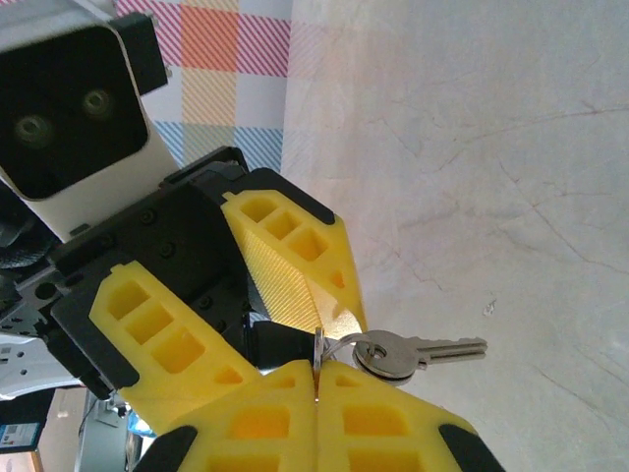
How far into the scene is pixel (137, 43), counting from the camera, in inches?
4.4

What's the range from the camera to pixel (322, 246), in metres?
0.124

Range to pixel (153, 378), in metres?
0.093

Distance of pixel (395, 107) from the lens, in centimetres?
26.6

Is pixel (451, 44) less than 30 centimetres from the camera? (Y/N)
Y.

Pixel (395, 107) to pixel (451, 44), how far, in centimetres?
6.5

